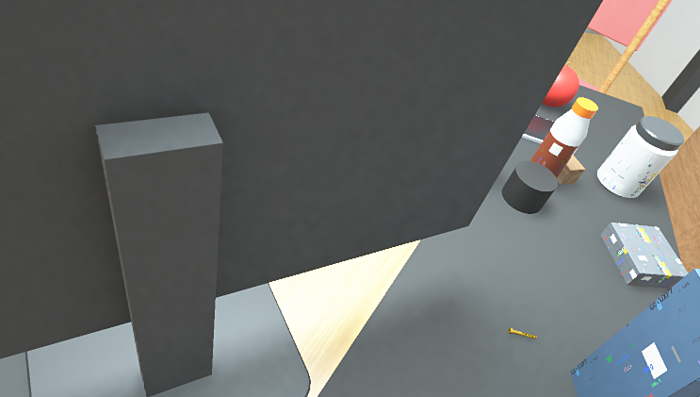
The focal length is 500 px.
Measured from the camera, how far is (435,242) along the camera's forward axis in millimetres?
625

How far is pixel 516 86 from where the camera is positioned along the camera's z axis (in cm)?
38.0

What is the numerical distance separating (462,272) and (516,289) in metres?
0.069

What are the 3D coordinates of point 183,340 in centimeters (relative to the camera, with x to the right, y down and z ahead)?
(-12.6, 10.8, 37.4)

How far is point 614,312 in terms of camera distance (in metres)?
0.610

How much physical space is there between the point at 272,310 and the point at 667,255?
53.0 centimetres

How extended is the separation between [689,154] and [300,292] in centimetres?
203.0

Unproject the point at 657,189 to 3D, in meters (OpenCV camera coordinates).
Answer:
(0.505, -0.015, 0.819)

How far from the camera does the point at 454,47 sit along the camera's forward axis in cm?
31.8

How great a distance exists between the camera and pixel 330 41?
0.885ft

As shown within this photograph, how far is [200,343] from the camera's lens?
1.276ft

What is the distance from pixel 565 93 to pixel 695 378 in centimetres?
60.4

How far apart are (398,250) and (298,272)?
7.83 inches

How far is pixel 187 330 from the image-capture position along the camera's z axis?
366mm

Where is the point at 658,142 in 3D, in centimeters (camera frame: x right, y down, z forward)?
(43.6, -7.8, 70.5)

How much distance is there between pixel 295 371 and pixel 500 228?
0.351 m

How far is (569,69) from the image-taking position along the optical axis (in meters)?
0.889

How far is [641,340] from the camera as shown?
44.5cm
